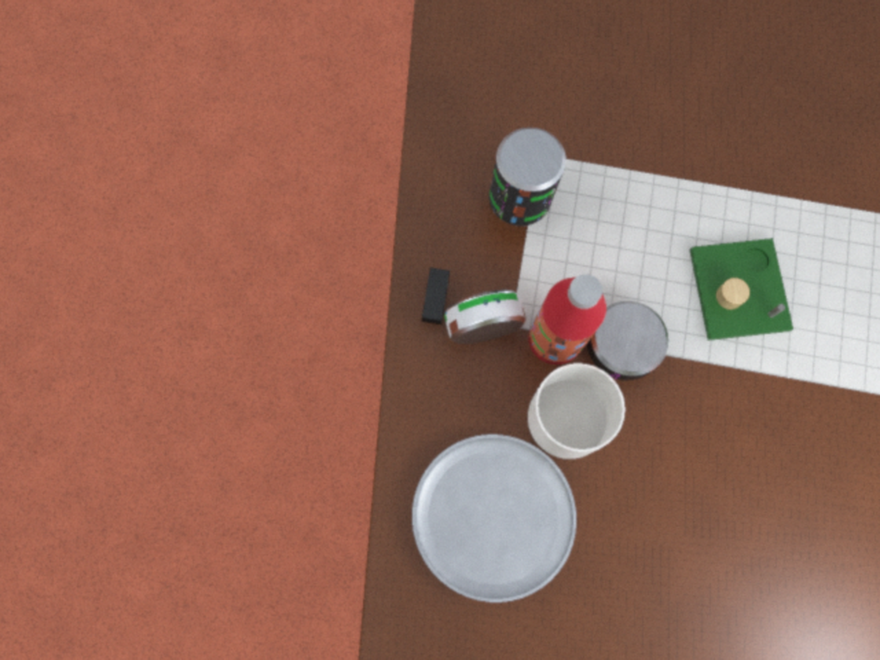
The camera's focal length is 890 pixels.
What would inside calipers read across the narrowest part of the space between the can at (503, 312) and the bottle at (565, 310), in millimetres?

9mm.

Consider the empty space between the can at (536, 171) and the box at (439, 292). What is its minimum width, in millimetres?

91mm.

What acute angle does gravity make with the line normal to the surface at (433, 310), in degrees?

0 degrees.

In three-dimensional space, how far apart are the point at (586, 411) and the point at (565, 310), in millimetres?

177mm.

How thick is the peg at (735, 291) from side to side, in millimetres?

30mm.

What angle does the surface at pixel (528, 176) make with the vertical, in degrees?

90 degrees.

